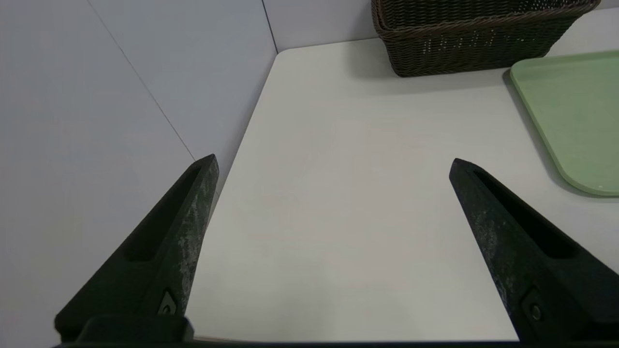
<question>What distance is the pale green tray @ (575, 115) from the camera at (metres)?</question>
<answer>roughly 0.401 m</answer>
<question>I need to know which of the point at (207, 29) and the point at (61, 38) is farther from the camera.</question>
<answer>the point at (207, 29)</answer>
<question>Which one's nearer, the point at (320, 22) or the point at (420, 70)?</question>
<answer>the point at (420, 70)</answer>
<question>closer one? the point at (191, 19) / the point at (589, 245)</question>
<answer>the point at (589, 245)</answer>
<question>depth of the point at (30, 25)
Use metres.</question>
<answer>roughly 0.225 m</answer>
